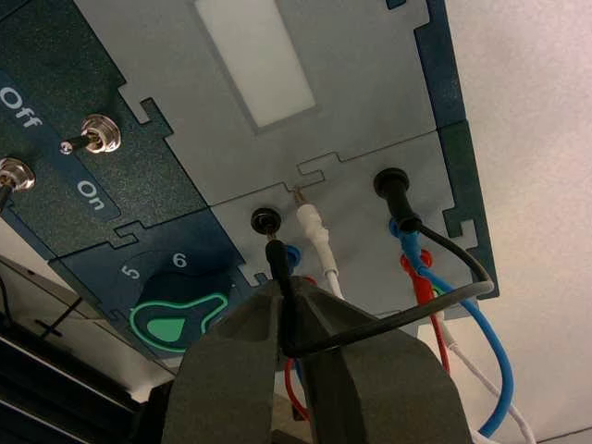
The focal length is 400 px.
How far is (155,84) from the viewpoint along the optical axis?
142 millimetres

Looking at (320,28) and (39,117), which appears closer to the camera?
(320,28)

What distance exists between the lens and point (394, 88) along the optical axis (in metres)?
0.14

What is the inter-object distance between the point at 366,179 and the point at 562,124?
14.4 cm

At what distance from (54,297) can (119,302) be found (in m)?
0.32

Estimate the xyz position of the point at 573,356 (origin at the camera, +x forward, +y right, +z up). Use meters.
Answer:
(0.357, 0.237, -0.116)

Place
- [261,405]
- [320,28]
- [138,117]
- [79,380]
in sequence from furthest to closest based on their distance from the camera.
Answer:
1. [79,380]
2. [138,117]
3. [320,28]
4. [261,405]

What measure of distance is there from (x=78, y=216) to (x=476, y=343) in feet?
1.09

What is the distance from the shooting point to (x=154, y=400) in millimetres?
463

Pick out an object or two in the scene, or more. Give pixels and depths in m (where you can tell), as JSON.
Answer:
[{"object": "empty black socket", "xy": [266, 218], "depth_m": 0.176}, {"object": "black wire", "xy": [390, 318]}]

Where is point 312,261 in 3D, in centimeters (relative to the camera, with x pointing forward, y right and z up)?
(19.1, 0.7, -1.9)

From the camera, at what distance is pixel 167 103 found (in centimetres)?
14.6

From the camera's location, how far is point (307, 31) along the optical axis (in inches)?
5.07

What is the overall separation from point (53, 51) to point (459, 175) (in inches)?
6.27

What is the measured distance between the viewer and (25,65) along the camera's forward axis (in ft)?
0.46

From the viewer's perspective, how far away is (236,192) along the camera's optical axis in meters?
0.17

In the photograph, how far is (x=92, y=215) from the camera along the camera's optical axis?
18.2 centimetres

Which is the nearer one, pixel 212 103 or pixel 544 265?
pixel 212 103
